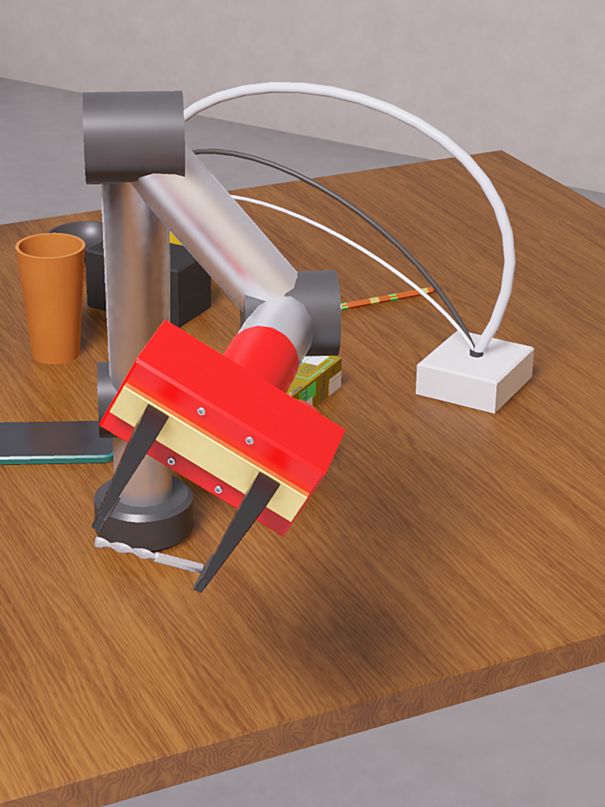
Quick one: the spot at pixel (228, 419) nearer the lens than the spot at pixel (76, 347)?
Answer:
yes
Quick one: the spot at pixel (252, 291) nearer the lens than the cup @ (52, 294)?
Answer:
yes
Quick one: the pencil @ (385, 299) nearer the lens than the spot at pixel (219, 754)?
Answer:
no
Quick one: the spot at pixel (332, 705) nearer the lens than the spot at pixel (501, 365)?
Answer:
yes
